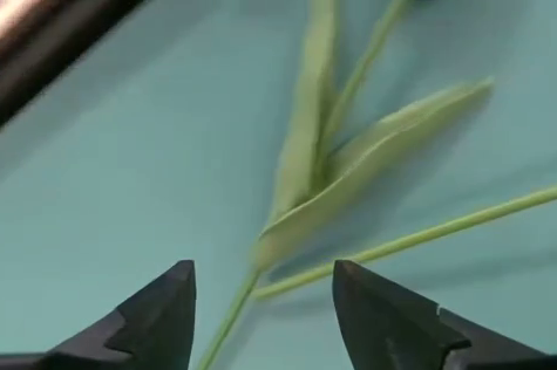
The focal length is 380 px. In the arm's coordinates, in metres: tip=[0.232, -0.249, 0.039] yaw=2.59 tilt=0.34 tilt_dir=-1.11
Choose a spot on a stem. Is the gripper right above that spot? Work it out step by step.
Stem: pixel (547, 194)
Going straight down, the gripper lands at: (296, 238)
Error right in the picture: about 0.085 m
Error up in the picture: about 0.021 m
Picture right, in the arm's axes = (cos(yaw), sin(yaw)) = (cos(2.59), sin(2.59)) = (-0.852, 0.524)
Picture up, in the arm's axes = (-sin(yaw), cos(yaw)) = (-0.524, -0.852)
Move = error right * picture right + error up * picture up = 0.085 * (-0.852, 0.524) + 0.021 * (-0.524, -0.852) = (-0.083, 0.027) m
New position = tip + move = (0.232, -0.249) + (-0.083, 0.027) = (0.149, -0.222) m
Distance to move = sqrt((-0.083)^2 + 0.027^2) = 0.087 m
Lined up (within 0.02 m)? 0.087 >= 0.02, so no
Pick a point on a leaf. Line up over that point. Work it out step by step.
Leaf: pixel (415, 123)
Going straight down, the gripper lands at: (296, 238)
Error right in the picture: about 0.040 m
Error up in the picture: about 0.044 m
Picture right, in the arm's axes = (cos(yaw), sin(yaw)) = (cos(2.59), sin(2.59)) = (-0.852, 0.524)
Picture up, in the arm's axes = (-sin(yaw), cos(yaw)) = (-0.524, -0.852)
Move = error right * picture right + error up * picture up = 0.040 * (-0.852, 0.524) + 0.044 * (-0.524, -0.852) = (-0.057, -0.017) m
New position = tip + move = (0.232, -0.249) + (-0.057, -0.017) = (0.175, -0.266) m
Distance to move = sqrt((-0.057)^2 + (-0.017)^2) = 0.059 m
Lined up already (within 0.02 m)? 0.059 >= 0.02, so no
